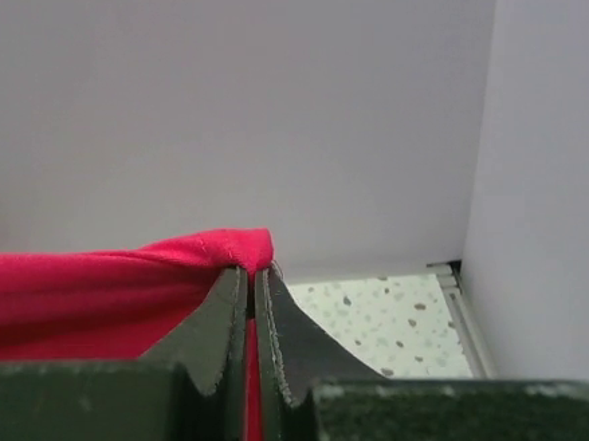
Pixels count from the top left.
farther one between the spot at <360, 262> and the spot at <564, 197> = the spot at <360, 262>
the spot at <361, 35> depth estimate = 74cm
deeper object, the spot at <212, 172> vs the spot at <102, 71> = the spot at <212, 172>
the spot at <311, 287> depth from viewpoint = 98cm
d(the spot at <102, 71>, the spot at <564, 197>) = 63cm
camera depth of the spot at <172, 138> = 83cm
